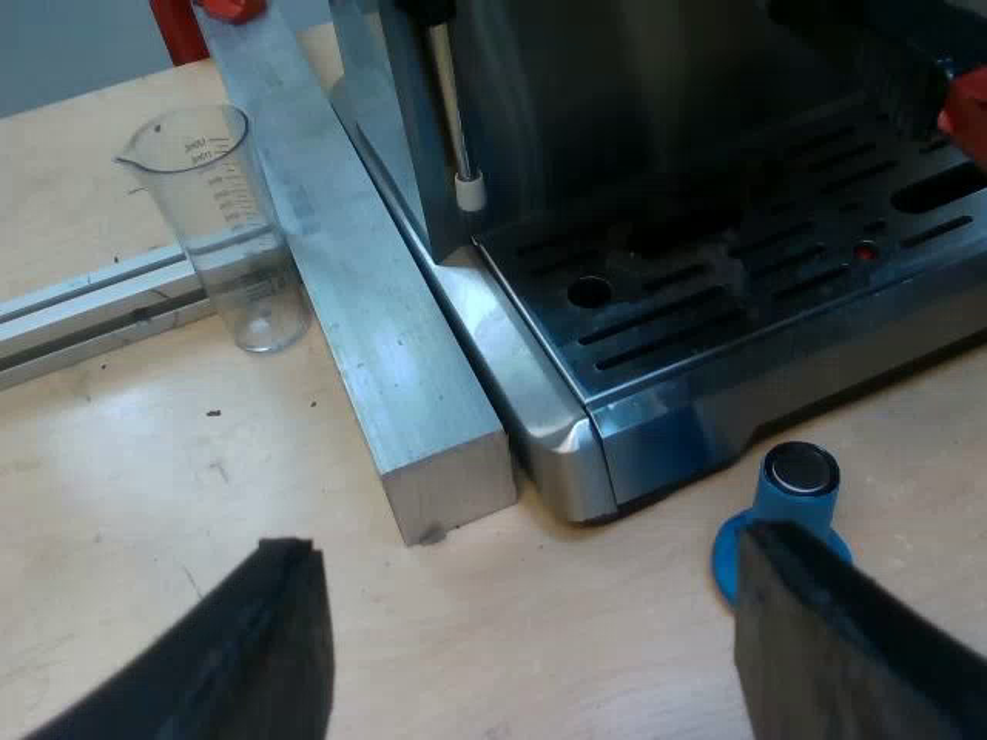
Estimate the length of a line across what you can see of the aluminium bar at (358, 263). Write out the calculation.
True size ≈ 4.9 cm
Edge pixels: (304, 285), (405, 245)
Apparent size = √((405 - 304)² + (285 - 245)²) = 109 px
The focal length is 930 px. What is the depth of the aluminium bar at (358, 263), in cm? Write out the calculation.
Depth = focal length · true size / apparent size = 930 · 4.9 / 109 = 41.8 cm
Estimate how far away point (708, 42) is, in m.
0.405
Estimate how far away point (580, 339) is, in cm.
37.5
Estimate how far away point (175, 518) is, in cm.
40.9
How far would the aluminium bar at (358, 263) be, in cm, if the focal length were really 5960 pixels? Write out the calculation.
Depth = focal length · true size / apparent size = 5960 · 4.9 / 109 = 267.9 cm
